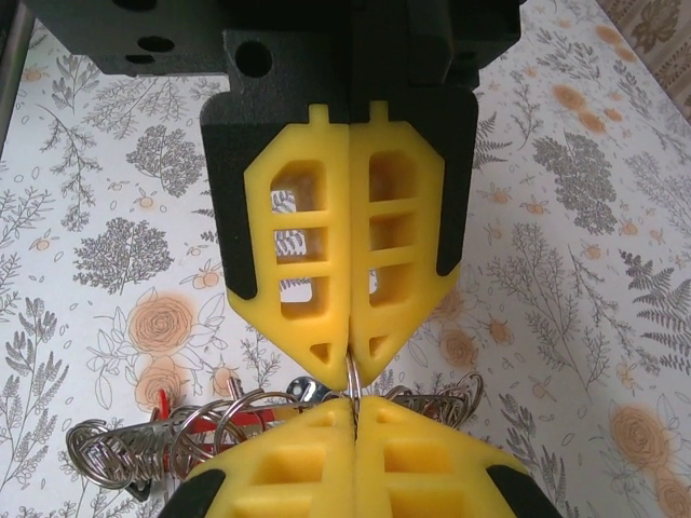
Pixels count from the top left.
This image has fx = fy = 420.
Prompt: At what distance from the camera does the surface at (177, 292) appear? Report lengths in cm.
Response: roughly 28.5 centimetres

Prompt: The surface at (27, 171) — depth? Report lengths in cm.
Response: roughly 30.8 centimetres

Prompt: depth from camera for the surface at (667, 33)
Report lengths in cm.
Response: roughly 55.8 centimetres

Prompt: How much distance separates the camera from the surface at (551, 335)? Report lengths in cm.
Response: roughly 32.4 centimetres

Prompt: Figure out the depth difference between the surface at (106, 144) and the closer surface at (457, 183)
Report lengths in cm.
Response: roughly 24.3 centimetres

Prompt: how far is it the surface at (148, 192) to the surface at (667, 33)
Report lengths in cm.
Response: roughly 67.5 centimetres

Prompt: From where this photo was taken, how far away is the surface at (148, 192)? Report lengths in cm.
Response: roughly 31.8 centimetres

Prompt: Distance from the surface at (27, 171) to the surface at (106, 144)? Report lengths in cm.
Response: roughly 5.7 centimetres

